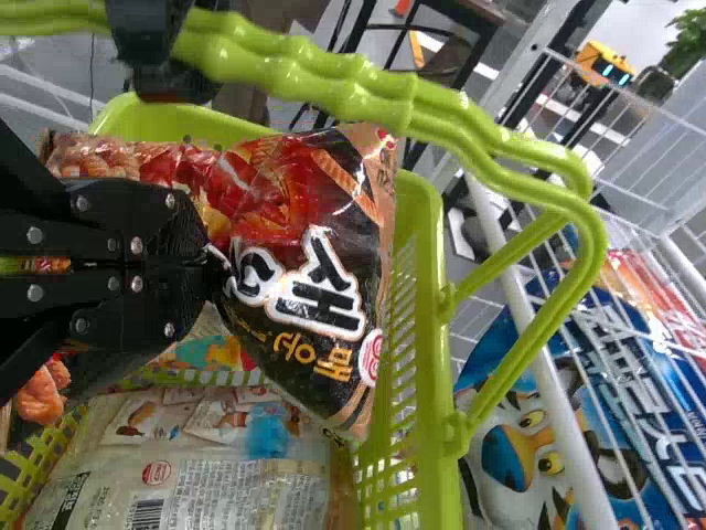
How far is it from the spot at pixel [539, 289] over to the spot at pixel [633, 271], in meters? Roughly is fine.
roughly 0.09 meters
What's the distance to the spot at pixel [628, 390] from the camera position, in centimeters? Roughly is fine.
roughly 34 centimeters
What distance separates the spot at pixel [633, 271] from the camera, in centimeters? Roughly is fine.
roughly 41 centimeters
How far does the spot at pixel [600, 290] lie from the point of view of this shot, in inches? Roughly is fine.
roughly 15 inches
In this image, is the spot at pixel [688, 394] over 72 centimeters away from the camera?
no
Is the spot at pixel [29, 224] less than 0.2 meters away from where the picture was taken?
yes
